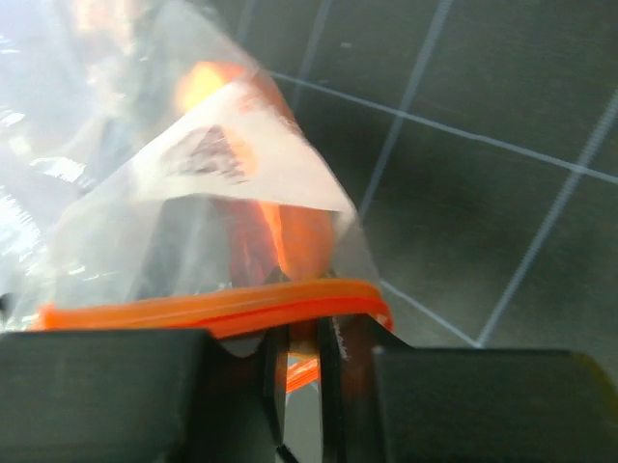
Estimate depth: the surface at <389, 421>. The surface at <389, 421> sits about 3.5 cm away.
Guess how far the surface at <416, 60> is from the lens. 24.2 cm.
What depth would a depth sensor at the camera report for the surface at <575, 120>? Roughly 18.4 cm from the viewpoint.
